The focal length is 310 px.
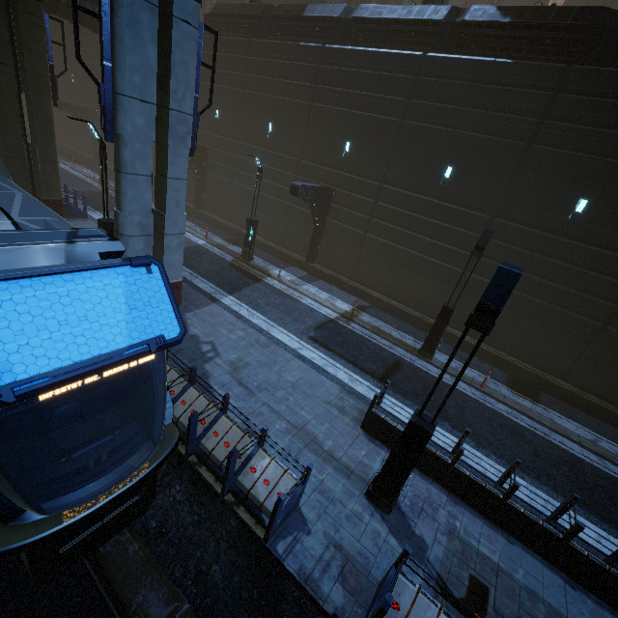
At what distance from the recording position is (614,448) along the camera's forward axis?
11.0 metres

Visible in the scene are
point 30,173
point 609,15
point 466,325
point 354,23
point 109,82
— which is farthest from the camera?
point 354,23

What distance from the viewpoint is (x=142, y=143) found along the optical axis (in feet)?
27.8

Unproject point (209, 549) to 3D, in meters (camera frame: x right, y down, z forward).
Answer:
(-1.95, 4.69, 6.02)

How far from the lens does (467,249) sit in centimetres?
1569

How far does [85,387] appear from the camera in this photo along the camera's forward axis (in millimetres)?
5555

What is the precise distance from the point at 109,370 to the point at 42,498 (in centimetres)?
182

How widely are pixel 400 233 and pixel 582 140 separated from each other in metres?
8.07

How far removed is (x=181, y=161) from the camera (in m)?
9.53

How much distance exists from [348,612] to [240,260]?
52.6 ft

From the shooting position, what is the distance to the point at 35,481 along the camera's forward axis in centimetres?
397

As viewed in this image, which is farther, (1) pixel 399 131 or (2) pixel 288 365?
(1) pixel 399 131

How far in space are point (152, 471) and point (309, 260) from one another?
1722 centimetres

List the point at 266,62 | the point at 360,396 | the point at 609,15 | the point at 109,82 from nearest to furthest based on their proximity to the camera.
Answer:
1. the point at 109,82
2. the point at 360,396
3. the point at 609,15
4. the point at 266,62

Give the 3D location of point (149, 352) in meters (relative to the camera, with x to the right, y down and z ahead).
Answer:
(-2.16, 0.59, 4.18)

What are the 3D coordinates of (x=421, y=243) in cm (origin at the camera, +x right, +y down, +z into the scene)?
(613, -355, 1684)

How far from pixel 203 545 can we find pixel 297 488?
219 cm

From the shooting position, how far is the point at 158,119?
8922 mm

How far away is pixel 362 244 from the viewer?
62.1 feet

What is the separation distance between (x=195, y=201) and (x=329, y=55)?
14.5m

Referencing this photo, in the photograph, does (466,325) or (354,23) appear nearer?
(466,325)

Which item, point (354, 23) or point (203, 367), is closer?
point (203, 367)

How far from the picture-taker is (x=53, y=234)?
411 centimetres
